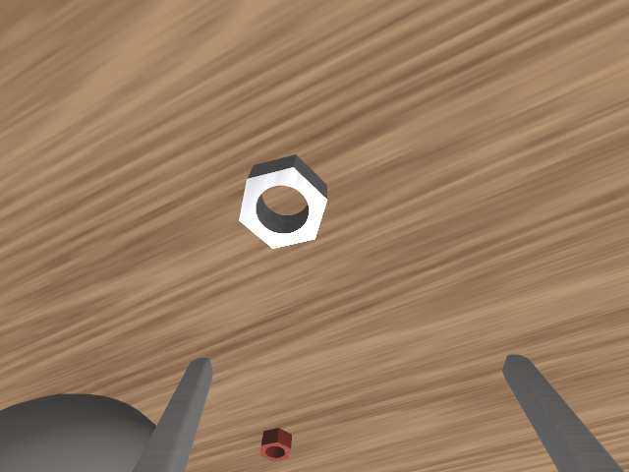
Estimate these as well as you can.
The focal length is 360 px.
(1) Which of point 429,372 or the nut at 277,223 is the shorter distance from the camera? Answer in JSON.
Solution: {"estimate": "nut at 277,223"}
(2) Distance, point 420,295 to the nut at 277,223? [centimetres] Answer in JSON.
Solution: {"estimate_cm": 4.2}
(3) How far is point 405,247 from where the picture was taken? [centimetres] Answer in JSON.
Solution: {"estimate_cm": 8.6}
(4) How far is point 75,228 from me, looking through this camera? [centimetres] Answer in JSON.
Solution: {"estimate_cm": 8.5}
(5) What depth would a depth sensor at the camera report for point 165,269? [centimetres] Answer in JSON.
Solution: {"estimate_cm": 9.0}
